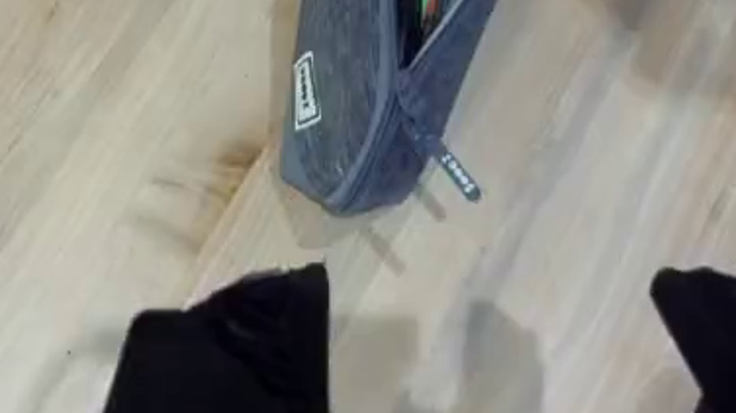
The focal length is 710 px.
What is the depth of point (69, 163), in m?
0.40
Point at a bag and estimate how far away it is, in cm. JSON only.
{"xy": [376, 47], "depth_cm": 32.9}
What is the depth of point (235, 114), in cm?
41.2
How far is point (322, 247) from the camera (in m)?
0.40
